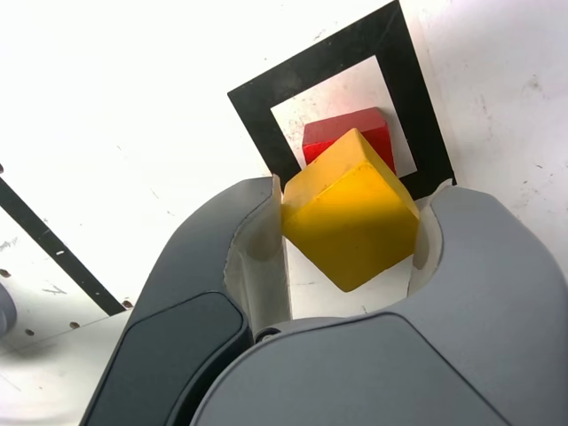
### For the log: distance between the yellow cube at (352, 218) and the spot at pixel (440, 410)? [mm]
72mm

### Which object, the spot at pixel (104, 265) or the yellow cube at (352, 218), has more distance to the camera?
the spot at pixel (104, 265)

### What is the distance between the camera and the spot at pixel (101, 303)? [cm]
28.6cm

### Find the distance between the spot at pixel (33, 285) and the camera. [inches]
11.1in

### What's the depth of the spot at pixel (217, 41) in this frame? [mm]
179mm

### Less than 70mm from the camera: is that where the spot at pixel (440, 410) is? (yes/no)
yes

